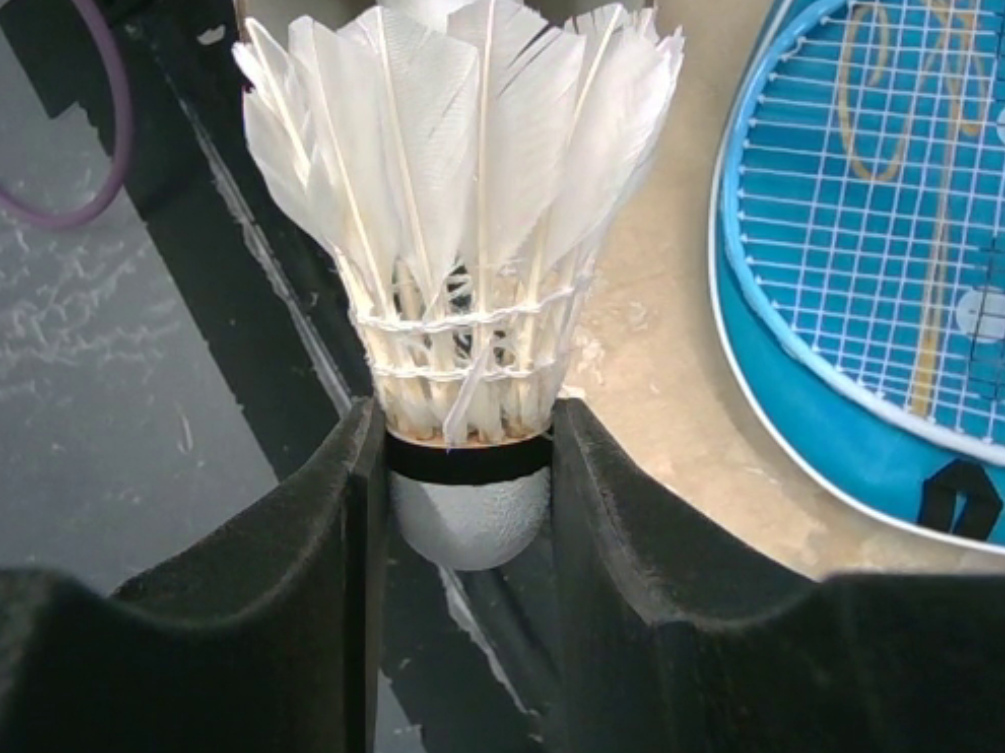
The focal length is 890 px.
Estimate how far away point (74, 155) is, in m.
0.432
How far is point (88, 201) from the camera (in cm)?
43.1
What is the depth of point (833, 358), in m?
0.331
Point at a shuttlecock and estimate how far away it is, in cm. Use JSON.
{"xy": [455, 118], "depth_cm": 11.1}
